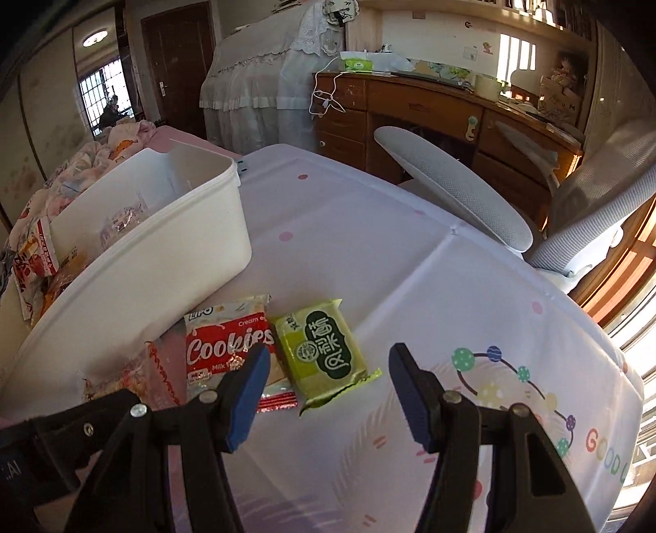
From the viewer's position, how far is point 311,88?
40.88 inches

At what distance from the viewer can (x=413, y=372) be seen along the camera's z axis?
86 mm

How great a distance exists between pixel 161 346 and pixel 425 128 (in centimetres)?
97.9

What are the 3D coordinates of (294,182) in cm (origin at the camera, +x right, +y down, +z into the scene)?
(-4.3, -12.3, 28.8)

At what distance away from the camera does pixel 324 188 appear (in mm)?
273

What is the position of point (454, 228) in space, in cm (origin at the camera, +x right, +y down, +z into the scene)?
(12.4, -5.4, 22.1)

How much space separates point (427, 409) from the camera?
0.068 m

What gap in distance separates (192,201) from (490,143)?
858 millimetres

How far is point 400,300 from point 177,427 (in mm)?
155

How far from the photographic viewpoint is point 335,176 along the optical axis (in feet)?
0.951

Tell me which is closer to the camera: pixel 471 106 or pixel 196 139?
pixel 471 106

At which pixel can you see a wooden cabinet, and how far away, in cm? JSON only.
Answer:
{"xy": [410, 106], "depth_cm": 72.8}

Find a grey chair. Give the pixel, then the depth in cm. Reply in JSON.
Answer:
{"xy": [451, 188], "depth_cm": 23.4}

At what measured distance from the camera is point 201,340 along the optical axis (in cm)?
14.3

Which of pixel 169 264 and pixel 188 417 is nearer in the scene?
pixel 188 417

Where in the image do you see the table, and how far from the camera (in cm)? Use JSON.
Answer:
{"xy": [451, 287], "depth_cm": 17.9}

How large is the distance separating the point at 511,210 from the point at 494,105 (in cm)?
62.1

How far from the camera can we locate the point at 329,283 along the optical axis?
187mm

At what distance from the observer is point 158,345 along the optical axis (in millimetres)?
155

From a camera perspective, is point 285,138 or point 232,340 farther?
point 285,138

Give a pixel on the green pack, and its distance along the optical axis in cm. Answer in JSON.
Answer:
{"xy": [324, 352], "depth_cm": 13.5}
